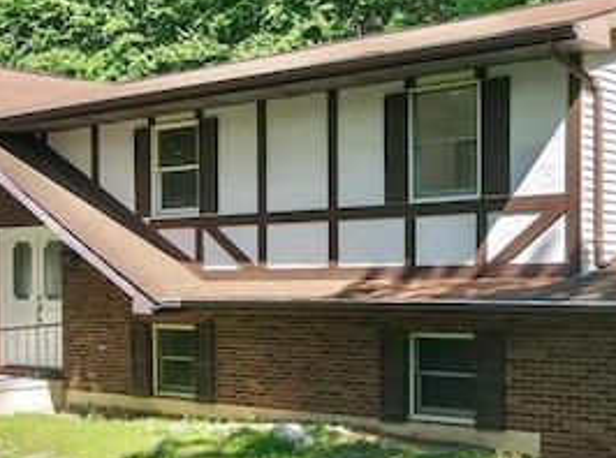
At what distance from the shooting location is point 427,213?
11.8m

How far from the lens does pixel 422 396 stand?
11.8 meters

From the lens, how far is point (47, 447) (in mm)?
12583

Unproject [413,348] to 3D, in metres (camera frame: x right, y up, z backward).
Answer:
(1.27, -1.42, -11.87)

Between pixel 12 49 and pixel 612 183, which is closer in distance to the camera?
pixel 612 183

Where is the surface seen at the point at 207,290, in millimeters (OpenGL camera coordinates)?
(-1290, -809, -13412)

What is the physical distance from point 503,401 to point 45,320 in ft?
28.2

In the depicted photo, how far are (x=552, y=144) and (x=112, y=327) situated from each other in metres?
7.53

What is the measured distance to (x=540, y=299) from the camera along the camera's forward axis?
9511 millimetres

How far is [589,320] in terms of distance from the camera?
9.73 meters

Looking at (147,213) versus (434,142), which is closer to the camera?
(434,142)

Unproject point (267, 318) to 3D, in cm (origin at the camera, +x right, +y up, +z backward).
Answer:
(-50, -117, -1324)

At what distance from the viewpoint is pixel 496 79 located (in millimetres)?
11143

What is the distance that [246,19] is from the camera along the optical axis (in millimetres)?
27384

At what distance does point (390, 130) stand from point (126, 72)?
17.8 metres

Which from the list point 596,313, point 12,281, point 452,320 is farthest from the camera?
point 12,281

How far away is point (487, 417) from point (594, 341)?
5.19ft

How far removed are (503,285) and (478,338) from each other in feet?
2.17

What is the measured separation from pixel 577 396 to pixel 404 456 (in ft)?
6.46

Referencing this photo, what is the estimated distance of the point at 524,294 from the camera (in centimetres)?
994

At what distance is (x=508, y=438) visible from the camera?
1053cm

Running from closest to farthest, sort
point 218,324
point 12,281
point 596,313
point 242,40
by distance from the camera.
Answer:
point 596,313 → point 218,324 → point 12,281 → point 242,40

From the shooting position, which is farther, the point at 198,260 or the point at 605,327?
the point at 198,260
